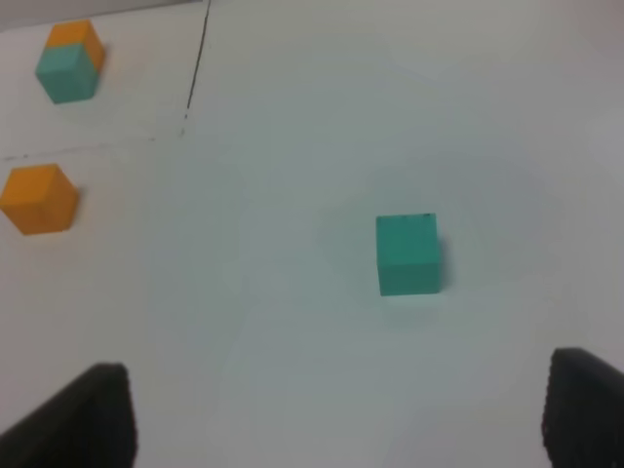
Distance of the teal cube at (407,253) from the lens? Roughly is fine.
The teal cube at (407,253) sits about 0.38 metres away.

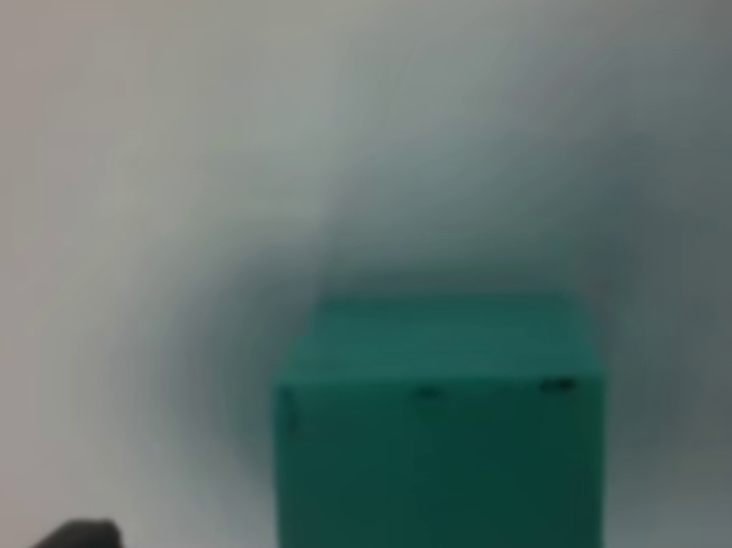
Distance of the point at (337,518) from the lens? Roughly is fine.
The point at (337,518) sits about 0.11 metres away.

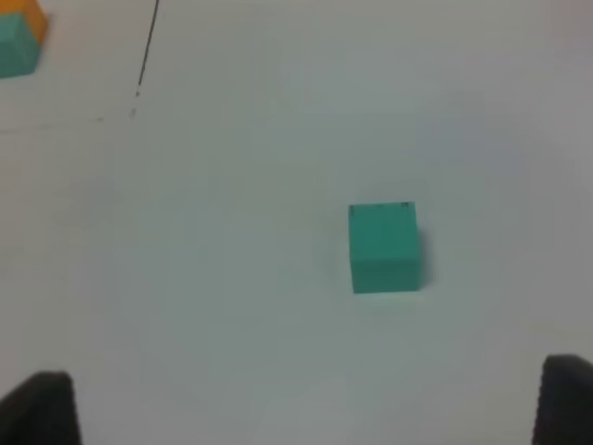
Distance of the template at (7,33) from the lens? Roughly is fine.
The template at (7,33) sits about 0.56 metres away.

